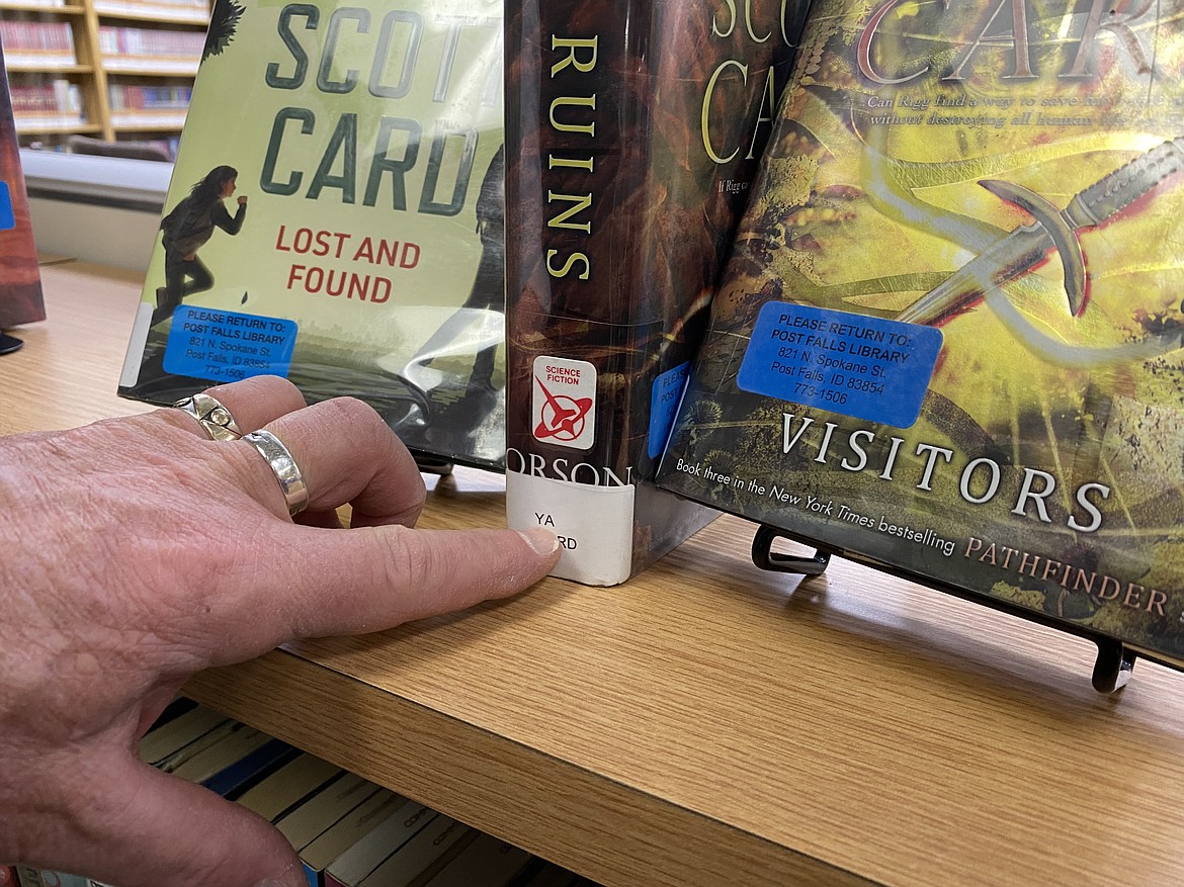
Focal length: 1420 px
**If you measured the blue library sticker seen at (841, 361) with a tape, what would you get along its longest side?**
roughly 5.4 cm

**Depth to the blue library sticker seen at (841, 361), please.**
roughly 41.9 cm

